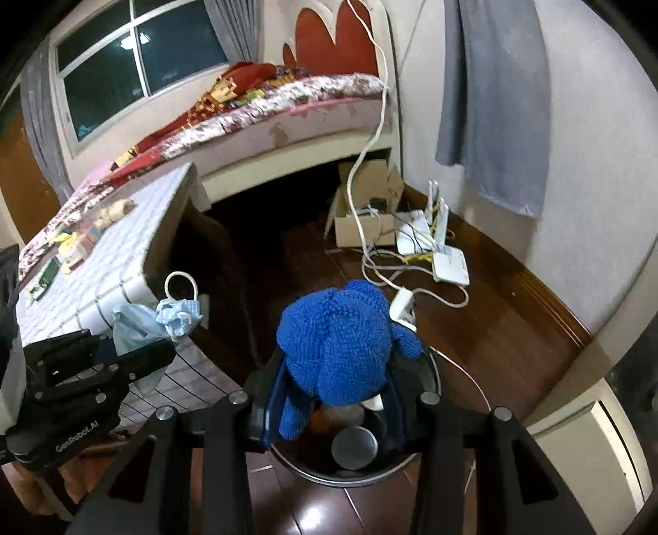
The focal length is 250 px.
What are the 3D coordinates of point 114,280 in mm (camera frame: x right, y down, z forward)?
(-236, -4, 199)

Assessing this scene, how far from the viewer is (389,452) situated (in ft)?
1.258

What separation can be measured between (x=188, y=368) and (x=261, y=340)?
1.193 feet

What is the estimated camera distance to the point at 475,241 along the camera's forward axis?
72.8 centimetres

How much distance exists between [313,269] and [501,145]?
64.7cm

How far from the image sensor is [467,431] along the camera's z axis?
63 millimetres

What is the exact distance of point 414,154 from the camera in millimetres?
843

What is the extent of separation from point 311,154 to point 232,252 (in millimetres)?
423

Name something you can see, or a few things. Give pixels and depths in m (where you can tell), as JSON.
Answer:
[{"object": "blue knitted cloth", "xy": [337, 341], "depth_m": 0.086}, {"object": "bed", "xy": [288, 103], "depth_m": 0.643}, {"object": "bin", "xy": [315, 459]}, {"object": "cardboard box", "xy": [365, 220]}]

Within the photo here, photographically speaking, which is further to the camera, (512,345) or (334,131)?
(334,131)

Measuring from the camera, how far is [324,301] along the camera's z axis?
9.5 cm

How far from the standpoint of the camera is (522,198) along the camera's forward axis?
1.149 feet

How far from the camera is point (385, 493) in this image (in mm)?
349

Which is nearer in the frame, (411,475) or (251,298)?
(411,475)

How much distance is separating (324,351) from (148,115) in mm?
2376

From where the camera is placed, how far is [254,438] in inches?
2.51

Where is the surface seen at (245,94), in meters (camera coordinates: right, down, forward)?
(-0.493, -1.076, 1.083)
